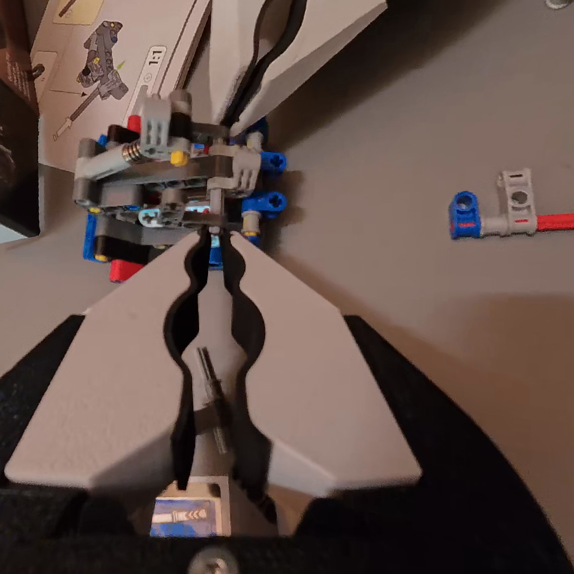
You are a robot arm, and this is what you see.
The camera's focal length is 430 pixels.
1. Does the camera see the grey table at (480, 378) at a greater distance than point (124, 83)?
nope
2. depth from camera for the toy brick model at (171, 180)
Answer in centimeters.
13.8 centimeters
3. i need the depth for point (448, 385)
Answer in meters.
0.152 meters
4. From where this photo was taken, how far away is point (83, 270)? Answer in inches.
7.1 inches
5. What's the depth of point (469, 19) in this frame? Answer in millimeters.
185 millimeters
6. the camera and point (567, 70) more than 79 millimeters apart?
yep
